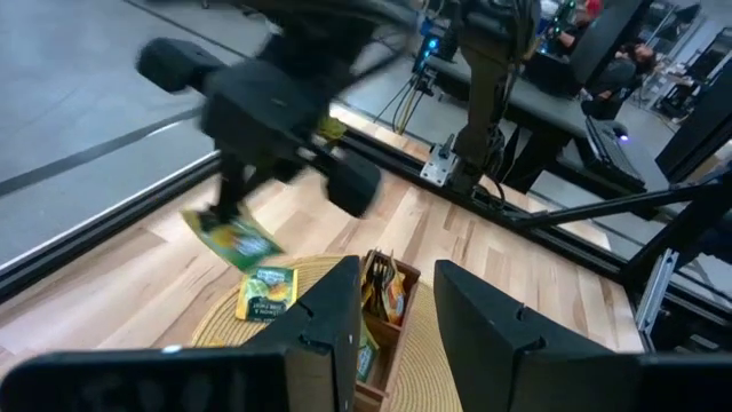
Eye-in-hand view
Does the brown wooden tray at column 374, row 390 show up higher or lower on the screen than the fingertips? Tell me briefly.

The brown wooden tray at column 374, row 390 is lower in the photo.

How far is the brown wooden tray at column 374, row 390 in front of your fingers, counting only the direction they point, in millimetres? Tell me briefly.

168 millimeters more.

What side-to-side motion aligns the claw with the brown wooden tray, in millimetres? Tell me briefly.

It comes to 6 millimeters to the left.

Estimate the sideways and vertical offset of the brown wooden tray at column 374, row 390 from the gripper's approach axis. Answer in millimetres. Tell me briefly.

Move 6 millimeters to the left and 219 millimeters down.

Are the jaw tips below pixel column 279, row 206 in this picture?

Yes.

